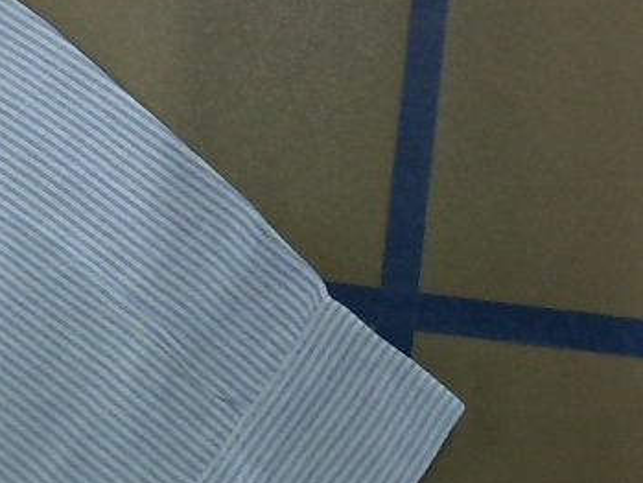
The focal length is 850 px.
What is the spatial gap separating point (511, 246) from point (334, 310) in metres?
0.051

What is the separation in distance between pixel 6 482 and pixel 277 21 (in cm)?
14.0

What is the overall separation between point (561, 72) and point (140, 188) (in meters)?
0.117

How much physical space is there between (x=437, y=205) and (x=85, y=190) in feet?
0.303

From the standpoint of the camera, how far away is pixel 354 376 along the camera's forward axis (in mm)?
211

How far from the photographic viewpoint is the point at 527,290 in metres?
0.229

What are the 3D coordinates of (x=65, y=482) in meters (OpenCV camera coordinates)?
(-0.063, 0.059, 0.202)

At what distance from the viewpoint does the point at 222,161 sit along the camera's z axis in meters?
0.227

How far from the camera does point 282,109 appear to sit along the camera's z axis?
9.11 inches

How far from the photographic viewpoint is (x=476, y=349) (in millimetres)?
224

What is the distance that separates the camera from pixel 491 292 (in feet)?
0.747

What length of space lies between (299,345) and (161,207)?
51 mm

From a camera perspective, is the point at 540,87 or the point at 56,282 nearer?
the point at 56,282

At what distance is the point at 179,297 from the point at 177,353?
1.4cm

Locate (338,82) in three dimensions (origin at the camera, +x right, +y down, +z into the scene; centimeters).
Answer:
(0.4, -4.2, 23.5)

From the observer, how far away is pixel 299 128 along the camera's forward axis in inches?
9.09

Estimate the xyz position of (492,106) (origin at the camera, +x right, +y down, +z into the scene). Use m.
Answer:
(0.045, -0.036, 0.238)

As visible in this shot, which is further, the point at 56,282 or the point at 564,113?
the point at 564,113

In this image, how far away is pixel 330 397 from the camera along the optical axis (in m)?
0.211

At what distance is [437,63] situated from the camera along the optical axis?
239 mm
